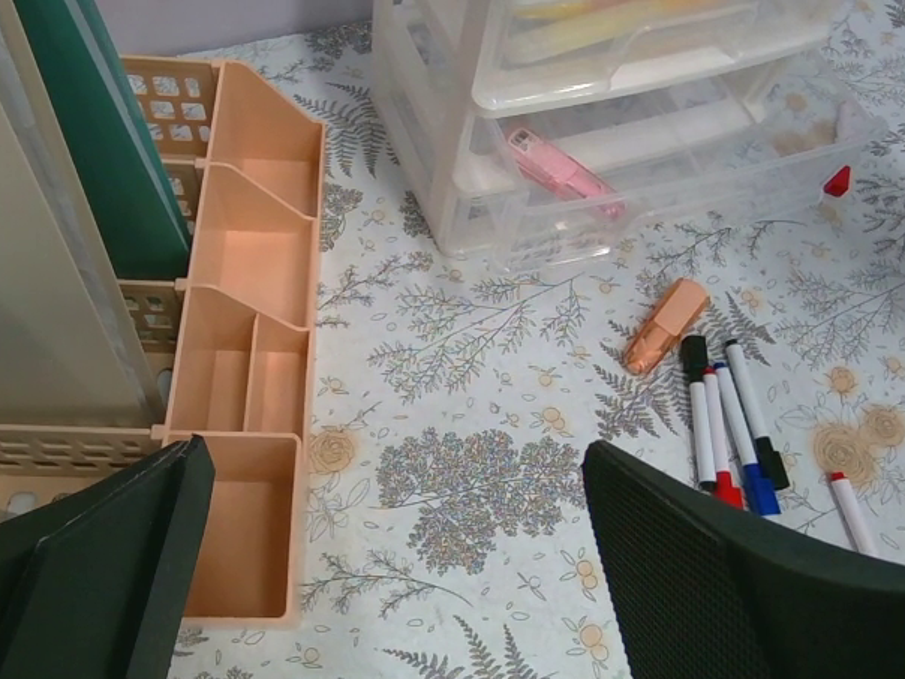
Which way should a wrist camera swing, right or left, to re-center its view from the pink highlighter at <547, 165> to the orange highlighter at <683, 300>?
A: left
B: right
B
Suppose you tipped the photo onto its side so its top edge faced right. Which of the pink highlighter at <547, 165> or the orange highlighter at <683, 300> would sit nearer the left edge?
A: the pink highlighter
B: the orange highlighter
B
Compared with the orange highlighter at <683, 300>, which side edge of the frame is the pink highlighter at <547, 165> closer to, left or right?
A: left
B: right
A
